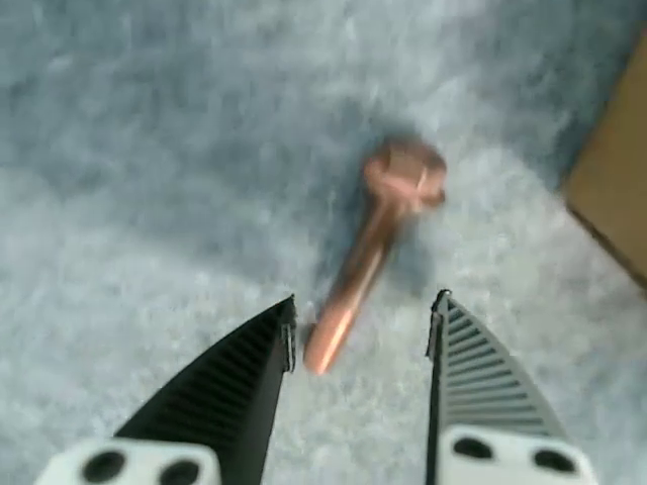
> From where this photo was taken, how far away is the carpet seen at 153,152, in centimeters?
11.4cm.
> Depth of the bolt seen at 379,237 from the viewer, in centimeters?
12.1cm.
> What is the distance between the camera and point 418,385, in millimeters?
150mm.
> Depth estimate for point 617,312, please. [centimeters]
13.2cm.
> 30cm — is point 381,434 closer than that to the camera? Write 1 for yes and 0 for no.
1
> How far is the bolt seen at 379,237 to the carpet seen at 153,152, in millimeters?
61mm.
